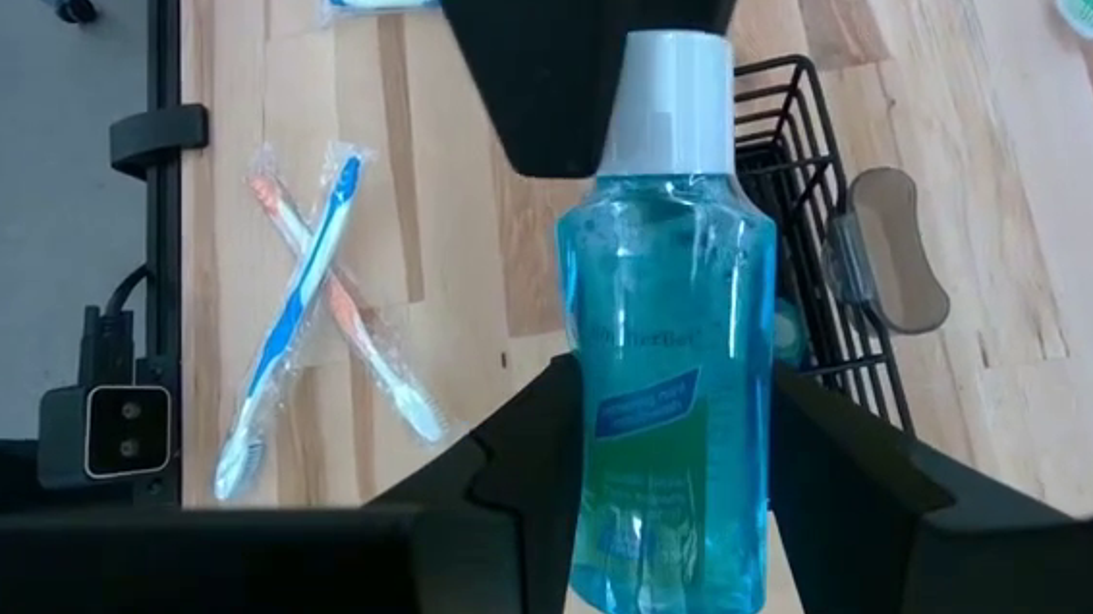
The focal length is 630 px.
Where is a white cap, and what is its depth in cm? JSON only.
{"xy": [671, 128], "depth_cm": 8.9}
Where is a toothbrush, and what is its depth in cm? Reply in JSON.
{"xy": [240, 456], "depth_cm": 31.2}
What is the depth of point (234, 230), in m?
0.353
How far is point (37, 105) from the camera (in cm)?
137.4
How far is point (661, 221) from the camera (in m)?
0.089
